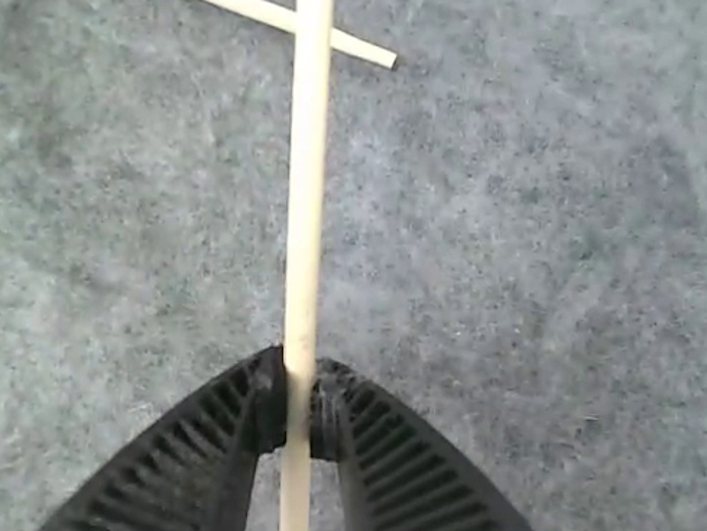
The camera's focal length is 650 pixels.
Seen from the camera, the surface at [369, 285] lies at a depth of 16.6 centimeters.
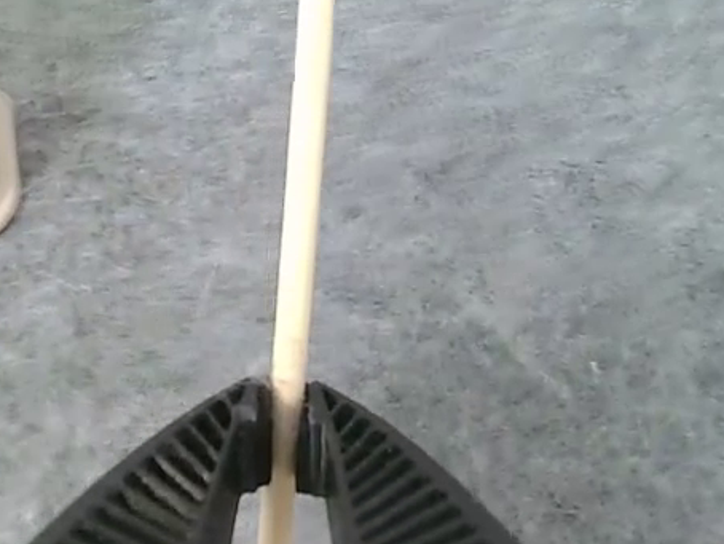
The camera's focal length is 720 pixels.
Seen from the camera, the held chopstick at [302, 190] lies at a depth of 13.3 centimeters.
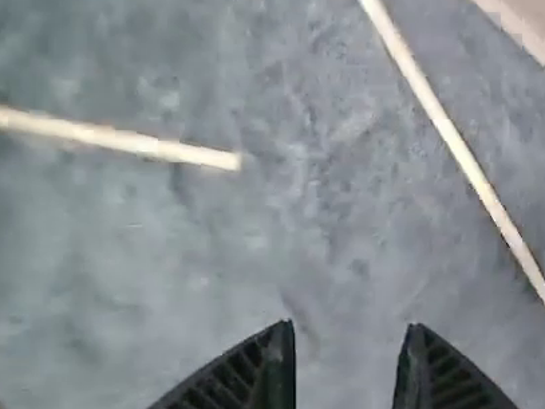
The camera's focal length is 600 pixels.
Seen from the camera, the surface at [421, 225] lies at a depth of 22.5 centimeters.
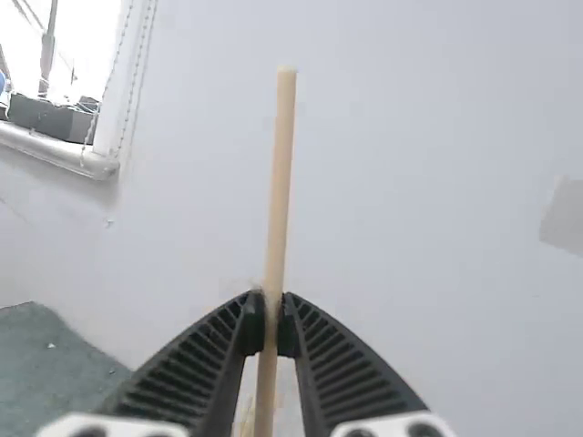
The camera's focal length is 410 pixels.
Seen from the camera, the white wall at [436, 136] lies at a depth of 40.6 centimeters.
